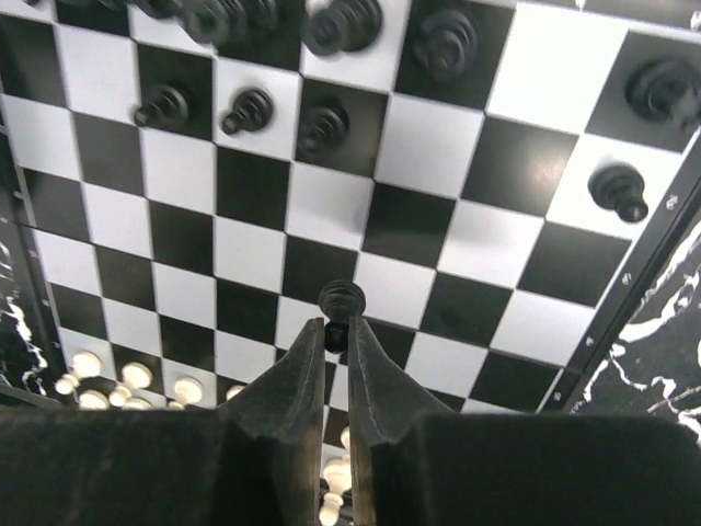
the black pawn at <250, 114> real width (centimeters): 1.3
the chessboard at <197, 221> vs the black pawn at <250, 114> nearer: black pawn
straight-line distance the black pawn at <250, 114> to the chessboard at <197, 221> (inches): 2.3
